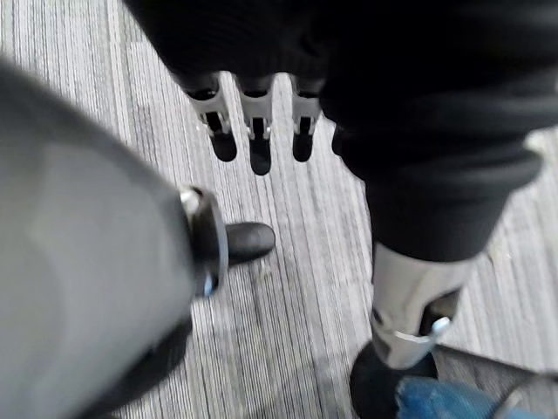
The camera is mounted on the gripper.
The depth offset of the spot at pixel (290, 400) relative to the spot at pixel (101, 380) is 0.336 metres.
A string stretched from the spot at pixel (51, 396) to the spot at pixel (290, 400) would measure 0.436 metres.
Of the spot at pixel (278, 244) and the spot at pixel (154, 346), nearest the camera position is the spot at pixel (154, 346).
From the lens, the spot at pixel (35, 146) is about 0.069 metres away.
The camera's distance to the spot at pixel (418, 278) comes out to 0.067 metres.
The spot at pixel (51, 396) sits 0.070 metres from the camera.
